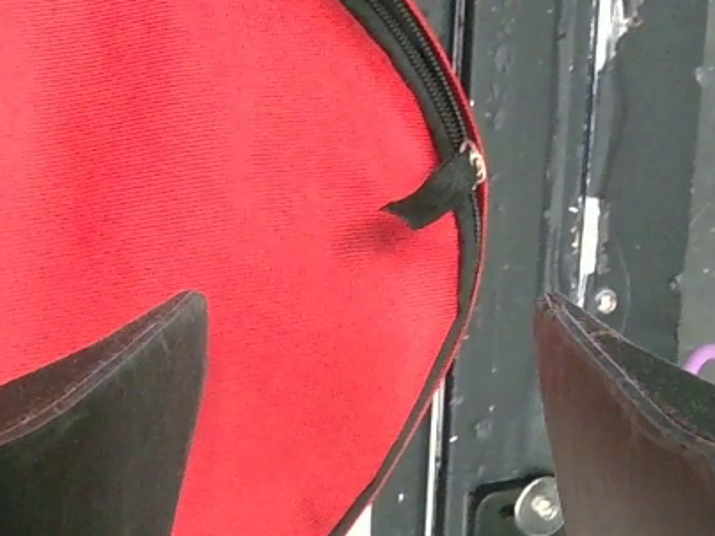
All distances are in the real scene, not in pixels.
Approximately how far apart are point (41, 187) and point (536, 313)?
212 mm

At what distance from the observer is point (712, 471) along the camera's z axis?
0.066m

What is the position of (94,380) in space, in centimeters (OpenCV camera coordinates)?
(-3.6, 1.5, 9.9)

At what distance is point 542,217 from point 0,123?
0.216 m

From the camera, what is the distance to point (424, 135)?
0.672ft

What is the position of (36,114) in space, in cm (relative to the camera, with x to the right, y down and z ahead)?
(-9.0, -4.3, 19.7)

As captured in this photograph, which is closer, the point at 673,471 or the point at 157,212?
the point at 673,471

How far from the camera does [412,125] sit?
204 mm

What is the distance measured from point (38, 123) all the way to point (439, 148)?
0.114 meters

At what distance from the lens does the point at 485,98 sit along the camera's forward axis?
0.293 meters

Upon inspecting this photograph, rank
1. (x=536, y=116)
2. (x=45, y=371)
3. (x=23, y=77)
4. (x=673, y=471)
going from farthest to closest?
1. (x=536, y=116)
2. (x=23, y=77)
3. (x=45, y=371)
4. (x=673, y=471)

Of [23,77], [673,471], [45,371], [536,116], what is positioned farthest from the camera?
[536,116]

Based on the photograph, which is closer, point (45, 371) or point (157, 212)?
point (45, 371)

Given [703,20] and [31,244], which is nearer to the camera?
[31,244]

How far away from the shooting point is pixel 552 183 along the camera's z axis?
30.8cm

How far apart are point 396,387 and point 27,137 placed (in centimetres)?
12.7

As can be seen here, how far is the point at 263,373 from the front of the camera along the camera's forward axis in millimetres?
201

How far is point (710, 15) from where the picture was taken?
0.316 meters

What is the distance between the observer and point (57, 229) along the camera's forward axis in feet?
0.661

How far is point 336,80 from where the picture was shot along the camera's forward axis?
0.202 metres

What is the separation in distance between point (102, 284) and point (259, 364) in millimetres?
51

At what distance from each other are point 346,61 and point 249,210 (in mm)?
52

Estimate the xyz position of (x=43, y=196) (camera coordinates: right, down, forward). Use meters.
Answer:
(-0.088, -0.020, 0.200)
